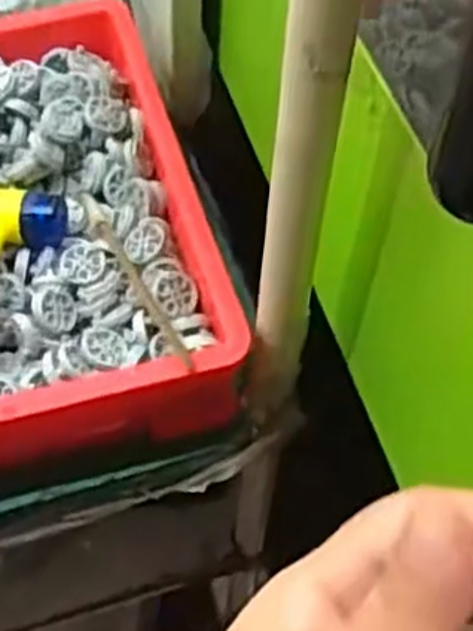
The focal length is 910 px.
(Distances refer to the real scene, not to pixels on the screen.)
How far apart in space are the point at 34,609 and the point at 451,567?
671 millimetres

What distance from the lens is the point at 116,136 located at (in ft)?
2.120

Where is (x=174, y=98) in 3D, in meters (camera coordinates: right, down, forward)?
(-0.051, -0.174, 0.740)

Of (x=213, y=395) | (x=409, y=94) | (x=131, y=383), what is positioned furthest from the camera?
(x=409, y=94)

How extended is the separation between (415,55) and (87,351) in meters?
0.316

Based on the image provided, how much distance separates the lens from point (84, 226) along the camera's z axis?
61.9cm

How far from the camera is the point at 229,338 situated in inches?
20.56

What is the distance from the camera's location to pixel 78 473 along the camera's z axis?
56.7cm

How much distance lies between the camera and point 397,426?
0.518 meters

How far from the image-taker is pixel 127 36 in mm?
683

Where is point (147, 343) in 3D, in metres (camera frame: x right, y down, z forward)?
(-0.056, 0.017, 0.567)

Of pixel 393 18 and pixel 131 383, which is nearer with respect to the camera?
pixel 131 383

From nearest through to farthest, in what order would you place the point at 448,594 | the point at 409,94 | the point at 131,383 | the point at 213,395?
the point at 448,594 → the point at 131,383 → the point at 213,395 → the point at 409,94

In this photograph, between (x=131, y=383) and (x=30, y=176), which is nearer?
(x=131, y=383)

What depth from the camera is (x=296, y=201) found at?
1.442 feet

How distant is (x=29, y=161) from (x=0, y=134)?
1.11 inches

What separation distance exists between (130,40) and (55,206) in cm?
15.8

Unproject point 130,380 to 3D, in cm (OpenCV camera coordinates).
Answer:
(-6.0, 3.6, 50.9)

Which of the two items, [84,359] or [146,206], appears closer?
[84,359]

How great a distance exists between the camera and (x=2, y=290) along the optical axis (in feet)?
1.908

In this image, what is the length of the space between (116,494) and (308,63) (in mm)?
320

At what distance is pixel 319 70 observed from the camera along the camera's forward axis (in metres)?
0.373

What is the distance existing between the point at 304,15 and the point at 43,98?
0.337 meters
